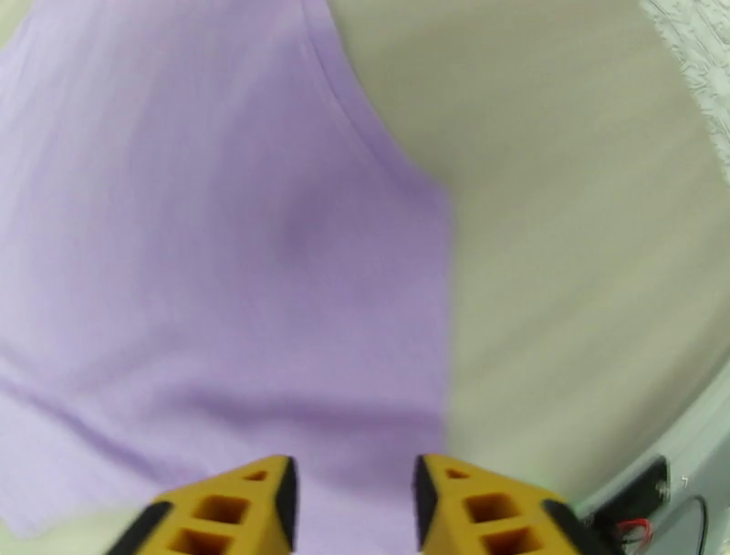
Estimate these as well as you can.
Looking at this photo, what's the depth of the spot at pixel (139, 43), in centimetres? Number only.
16.5
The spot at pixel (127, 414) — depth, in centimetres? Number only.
19.2
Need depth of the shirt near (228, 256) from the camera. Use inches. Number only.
7.1
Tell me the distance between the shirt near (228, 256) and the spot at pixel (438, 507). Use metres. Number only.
0.151
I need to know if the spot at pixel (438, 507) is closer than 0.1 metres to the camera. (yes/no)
Yes
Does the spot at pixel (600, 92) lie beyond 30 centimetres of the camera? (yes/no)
No
